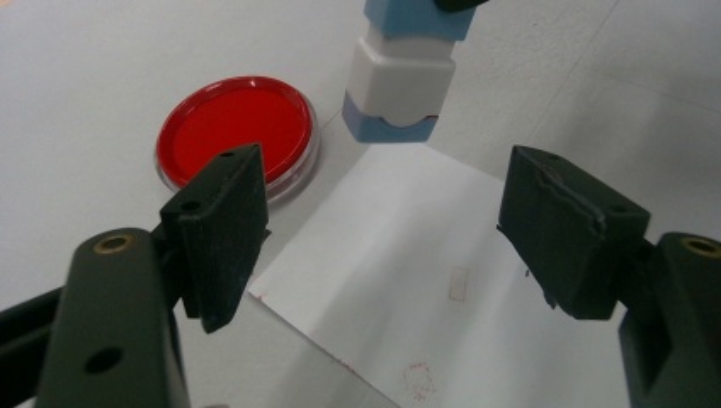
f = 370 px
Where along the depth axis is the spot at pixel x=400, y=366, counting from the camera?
132 mm
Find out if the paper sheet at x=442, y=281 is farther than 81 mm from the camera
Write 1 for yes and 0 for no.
1
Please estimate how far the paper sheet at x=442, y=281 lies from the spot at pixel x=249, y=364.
80 mm
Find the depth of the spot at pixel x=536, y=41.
224 mm
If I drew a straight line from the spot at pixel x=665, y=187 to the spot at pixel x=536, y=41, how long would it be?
113 mm
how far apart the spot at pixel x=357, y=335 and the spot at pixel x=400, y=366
19 mm
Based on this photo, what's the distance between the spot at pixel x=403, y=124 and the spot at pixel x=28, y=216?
195 mm
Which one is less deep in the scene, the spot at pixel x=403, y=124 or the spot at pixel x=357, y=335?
The spot at pixel x=403, y=124
